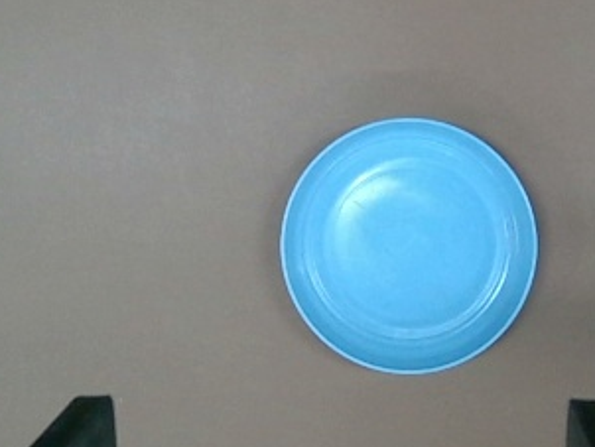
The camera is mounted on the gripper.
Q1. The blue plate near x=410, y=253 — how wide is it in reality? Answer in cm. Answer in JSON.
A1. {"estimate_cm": 19.9}

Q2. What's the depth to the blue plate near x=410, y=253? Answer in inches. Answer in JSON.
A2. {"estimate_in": 24.2}

